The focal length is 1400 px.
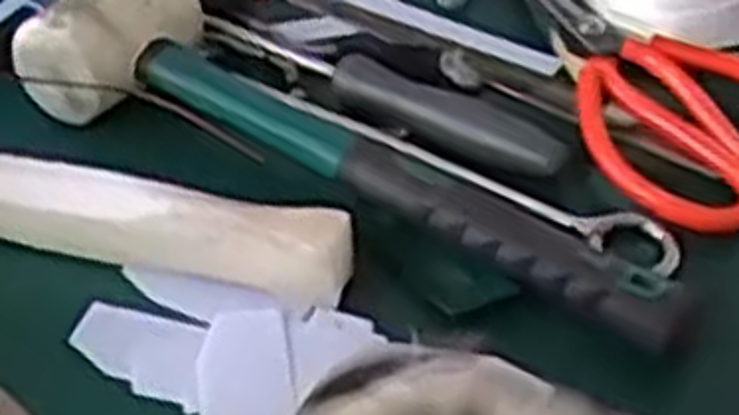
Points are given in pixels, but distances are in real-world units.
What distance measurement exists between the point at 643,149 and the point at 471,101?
0.07 meters

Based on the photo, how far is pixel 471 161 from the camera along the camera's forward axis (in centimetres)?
53.7

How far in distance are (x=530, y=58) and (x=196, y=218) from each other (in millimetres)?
186

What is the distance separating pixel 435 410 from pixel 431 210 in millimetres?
290

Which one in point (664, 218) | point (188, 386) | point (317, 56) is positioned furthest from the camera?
point (317, 56)

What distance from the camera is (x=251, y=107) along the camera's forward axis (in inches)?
21.22

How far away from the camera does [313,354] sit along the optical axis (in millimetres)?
476

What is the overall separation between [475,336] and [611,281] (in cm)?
5.0

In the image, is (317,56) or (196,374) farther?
(317,56)

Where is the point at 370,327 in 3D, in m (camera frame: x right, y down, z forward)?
(0.000, 0.041, 0.485)

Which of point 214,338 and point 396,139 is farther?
point 396,139

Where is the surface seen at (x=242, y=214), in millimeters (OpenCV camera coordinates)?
(-44, 2, 482)

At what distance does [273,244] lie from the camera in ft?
1.57

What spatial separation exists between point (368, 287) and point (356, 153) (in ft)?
0.17

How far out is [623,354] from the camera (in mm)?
464

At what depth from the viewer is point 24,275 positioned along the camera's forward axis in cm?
50.3

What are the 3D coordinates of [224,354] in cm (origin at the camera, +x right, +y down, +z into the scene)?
(-4.8, 4.9, 47.1)

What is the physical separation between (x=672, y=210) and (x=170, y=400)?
7.65 inches

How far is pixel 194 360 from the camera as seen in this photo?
0.47 meters

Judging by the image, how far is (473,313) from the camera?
1.594 ft

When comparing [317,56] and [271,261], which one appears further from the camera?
[317,56]

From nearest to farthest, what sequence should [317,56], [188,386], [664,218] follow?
[188,386] < [664,218] < [317,56]

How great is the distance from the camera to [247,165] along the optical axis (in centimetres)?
53.9
